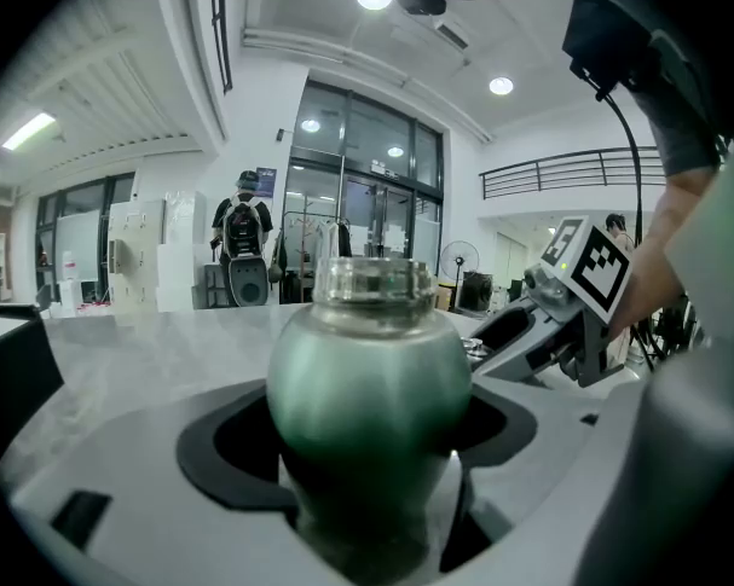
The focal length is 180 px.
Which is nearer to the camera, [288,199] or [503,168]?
[288,199]

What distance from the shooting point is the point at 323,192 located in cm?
283.9

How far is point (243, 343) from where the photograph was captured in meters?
0.216

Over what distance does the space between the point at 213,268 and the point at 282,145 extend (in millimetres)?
2046

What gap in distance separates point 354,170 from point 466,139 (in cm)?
370.1

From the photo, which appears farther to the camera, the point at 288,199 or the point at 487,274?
the point at 487,274

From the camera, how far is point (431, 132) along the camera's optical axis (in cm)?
371.6

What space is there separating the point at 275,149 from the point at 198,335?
3110 mm

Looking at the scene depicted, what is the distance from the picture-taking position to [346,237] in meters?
2.669

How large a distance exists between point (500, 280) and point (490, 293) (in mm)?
2187

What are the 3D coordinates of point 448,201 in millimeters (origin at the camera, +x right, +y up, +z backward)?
(1960, 2213, -3939)

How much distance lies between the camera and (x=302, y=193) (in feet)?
8.812

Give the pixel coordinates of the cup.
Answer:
[369, 383]

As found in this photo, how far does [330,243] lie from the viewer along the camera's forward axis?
2.532 metres

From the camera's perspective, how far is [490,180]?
4.047 m

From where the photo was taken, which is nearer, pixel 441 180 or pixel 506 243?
pixel 441 180

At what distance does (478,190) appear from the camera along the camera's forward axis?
13.987 feet

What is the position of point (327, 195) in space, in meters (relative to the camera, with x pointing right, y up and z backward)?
(-0.680, 1.682, -2.873)
